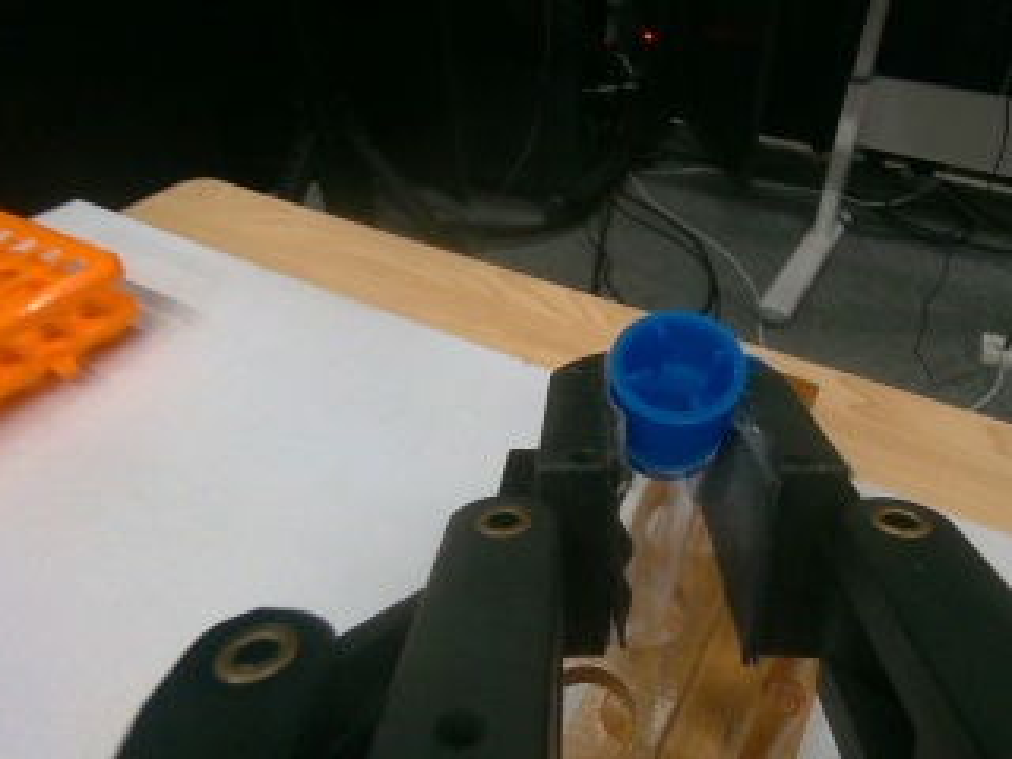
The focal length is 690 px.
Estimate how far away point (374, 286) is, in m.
0.464
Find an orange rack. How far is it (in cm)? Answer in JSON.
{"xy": [30, 305], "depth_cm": 33.5}
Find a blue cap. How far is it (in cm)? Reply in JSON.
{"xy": [675, 355], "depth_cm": 9.0}
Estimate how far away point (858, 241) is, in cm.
167.4
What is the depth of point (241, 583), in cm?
27.4
